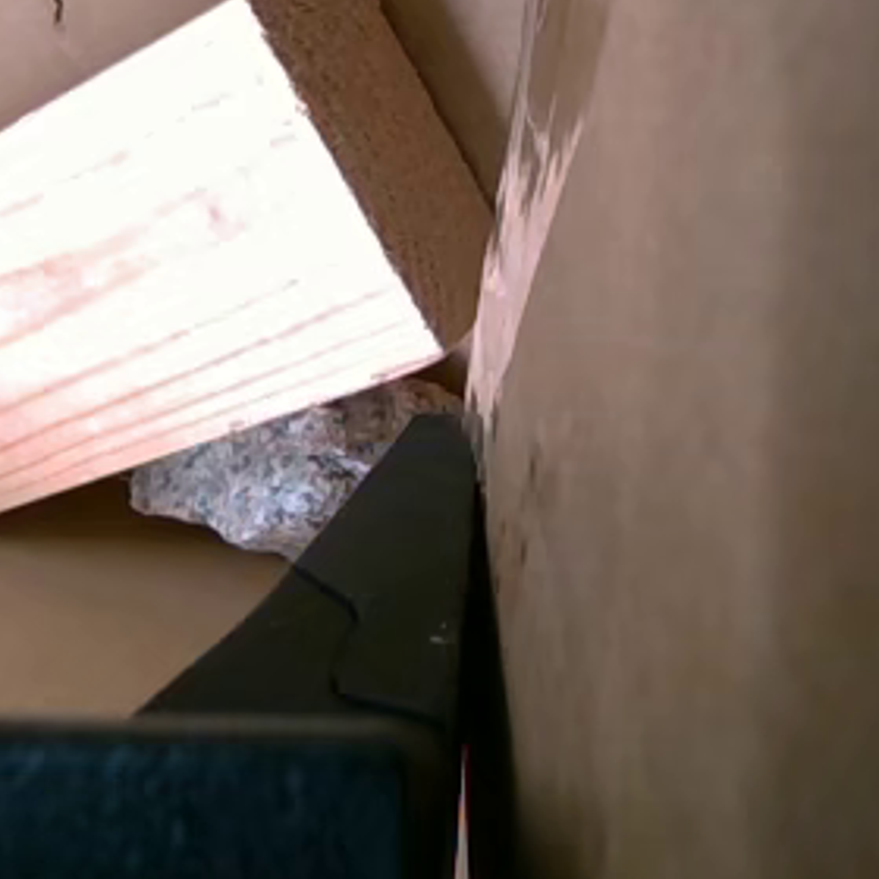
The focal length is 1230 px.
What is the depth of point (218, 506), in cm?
21.6
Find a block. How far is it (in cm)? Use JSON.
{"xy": [230, 233], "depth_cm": 17.5}
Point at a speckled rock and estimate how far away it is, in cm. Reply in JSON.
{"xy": [265, 485], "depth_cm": 20.8}
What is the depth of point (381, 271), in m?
0.166
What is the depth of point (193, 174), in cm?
17.2
